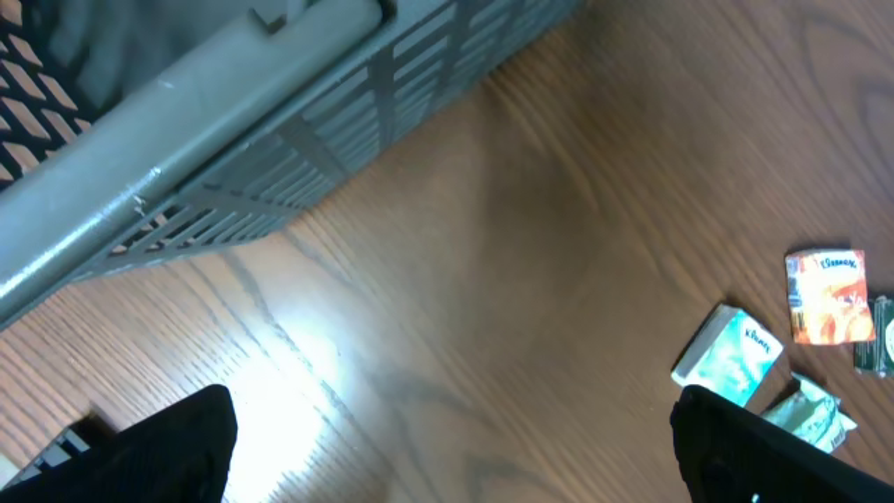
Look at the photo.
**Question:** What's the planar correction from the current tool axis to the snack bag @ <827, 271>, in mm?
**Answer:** Right 298 millimetres; down 97 millimetres

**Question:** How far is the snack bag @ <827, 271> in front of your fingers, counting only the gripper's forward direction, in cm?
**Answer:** About 24.2 centimetres

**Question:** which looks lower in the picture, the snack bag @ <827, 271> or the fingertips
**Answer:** The fingertips

